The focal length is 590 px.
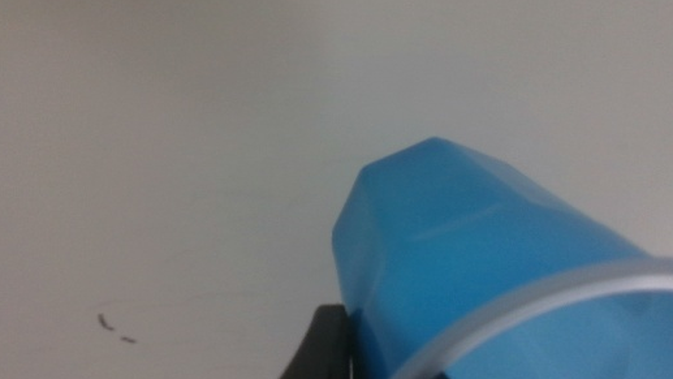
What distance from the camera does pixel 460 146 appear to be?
201 mm

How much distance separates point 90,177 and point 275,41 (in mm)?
77

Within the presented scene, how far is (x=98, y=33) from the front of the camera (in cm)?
18.5

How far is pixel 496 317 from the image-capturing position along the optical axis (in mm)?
149

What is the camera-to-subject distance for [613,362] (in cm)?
17.5

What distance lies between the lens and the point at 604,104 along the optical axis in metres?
0.200

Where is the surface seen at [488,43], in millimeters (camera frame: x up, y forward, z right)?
(47, 191, 49)

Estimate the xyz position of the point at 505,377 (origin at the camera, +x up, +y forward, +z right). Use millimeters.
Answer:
(-45, 141, 41)

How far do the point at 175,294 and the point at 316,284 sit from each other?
0.169ft

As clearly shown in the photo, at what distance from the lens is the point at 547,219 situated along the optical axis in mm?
194

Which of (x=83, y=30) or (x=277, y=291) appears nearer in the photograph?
(x=83, y=30)

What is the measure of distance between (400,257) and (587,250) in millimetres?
72

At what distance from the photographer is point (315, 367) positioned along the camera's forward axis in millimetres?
90

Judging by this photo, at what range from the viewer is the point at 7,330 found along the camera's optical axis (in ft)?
0.703

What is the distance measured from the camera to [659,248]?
21.7cm

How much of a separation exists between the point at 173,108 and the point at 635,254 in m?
0.168

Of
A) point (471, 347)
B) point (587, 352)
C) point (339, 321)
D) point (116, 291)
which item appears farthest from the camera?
point (116, 291)

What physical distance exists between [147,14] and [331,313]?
120mm

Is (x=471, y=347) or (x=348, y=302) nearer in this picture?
(x=471, y=347)

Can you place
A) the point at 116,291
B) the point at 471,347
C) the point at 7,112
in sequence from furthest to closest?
the point at 116,291 > the point at 7,112 > the point at 471,347

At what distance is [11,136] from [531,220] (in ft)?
0.555

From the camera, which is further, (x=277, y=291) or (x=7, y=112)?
(x=277, y=291)

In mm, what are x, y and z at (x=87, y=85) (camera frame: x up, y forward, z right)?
(33, 190, -79)
